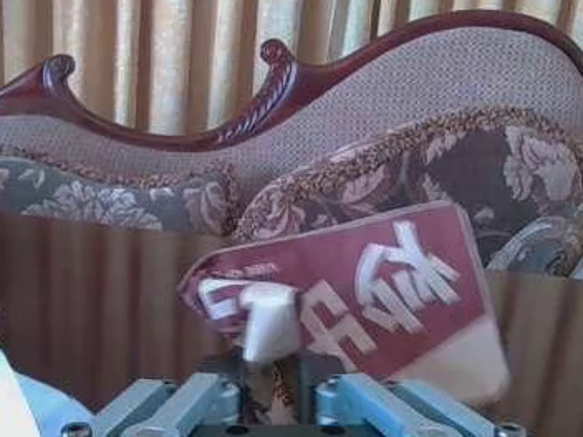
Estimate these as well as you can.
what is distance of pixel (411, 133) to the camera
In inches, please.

Roughly 54.5 in from the viewpoint.

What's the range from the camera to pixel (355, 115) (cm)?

The camera is 156.7 cm from pixel (355, 115).

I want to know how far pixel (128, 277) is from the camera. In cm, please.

Depth: 38.6 cm.

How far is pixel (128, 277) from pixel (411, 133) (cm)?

About 107.9 cm, straight-line.

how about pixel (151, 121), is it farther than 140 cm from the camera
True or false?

true

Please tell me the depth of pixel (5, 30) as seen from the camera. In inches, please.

Looks like 85.2 in.

